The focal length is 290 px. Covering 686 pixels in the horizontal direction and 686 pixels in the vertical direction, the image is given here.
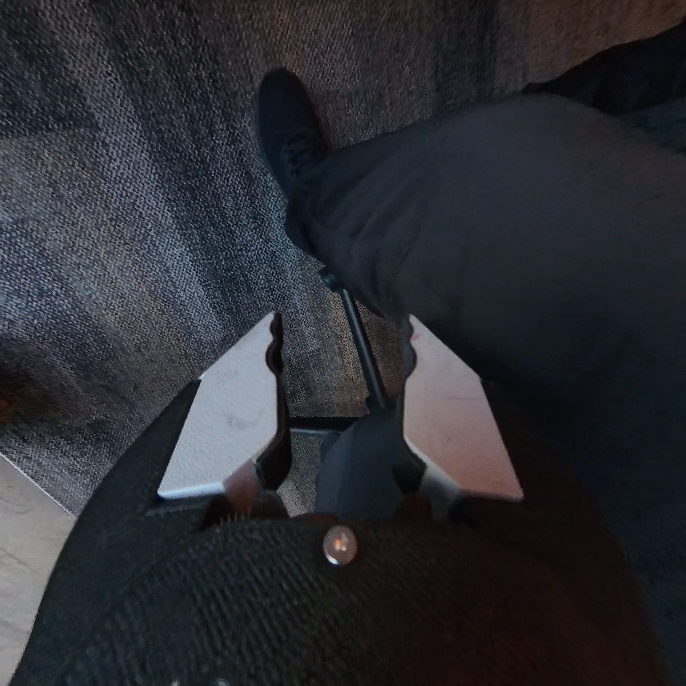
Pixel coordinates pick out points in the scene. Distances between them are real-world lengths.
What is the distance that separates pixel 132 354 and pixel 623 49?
2.672ft

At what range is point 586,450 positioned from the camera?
8.6 cm

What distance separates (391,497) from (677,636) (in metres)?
0.12

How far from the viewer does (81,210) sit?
1.628ft

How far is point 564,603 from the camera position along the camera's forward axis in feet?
0.15

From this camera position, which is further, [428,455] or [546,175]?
[546,175]

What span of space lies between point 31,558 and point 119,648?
118.0 centimetres

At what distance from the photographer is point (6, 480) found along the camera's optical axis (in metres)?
0.65

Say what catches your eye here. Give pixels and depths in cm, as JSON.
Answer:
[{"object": "thin black chair-base spoke", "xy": [362, 345], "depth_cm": 61.9}, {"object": "black trouser leg", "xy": [501, 223], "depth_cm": 9.8}, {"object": "black shoe", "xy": [287, 125], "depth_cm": 50.1}]

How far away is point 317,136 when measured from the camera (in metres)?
0.52

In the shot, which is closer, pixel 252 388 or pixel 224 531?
pixel 224 531

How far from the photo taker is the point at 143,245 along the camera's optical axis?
544mm

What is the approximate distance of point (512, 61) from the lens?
1.962 feet

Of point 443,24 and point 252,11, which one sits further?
point 443,24

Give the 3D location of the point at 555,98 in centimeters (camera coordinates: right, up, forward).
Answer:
(8.6, 9.9, 11.7)

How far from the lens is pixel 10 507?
67.7cm

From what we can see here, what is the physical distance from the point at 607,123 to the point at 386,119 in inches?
23.32

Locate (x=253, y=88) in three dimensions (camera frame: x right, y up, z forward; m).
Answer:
(-0.154, 0.440, 0.496)
